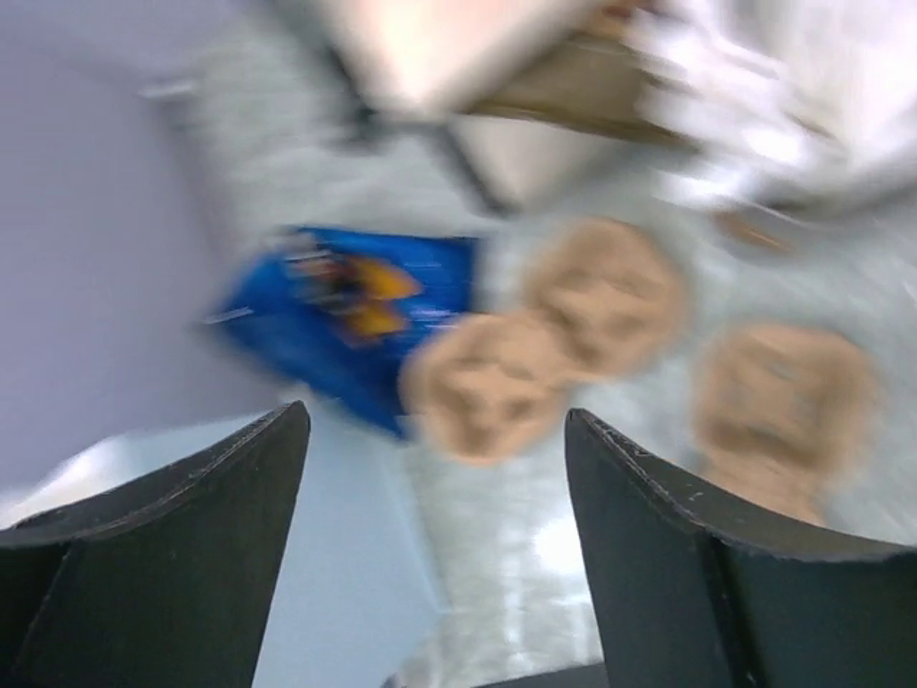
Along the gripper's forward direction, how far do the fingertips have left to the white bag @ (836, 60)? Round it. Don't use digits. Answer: Seventeen centimetres.
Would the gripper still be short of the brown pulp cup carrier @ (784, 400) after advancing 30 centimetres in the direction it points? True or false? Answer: False.
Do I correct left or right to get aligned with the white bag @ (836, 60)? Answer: Right.
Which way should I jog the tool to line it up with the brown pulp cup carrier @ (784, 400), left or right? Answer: Right.
